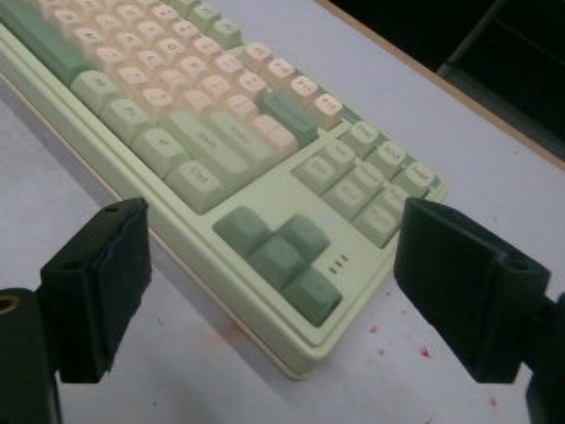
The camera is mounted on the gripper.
Prompt: How wide does one of the green arrow keys measure?
Response: 1.7 centimetres.

Prompt: Compute the depth of the green arrow keys in camera coordinates.
Response: 15.2 centimetres.

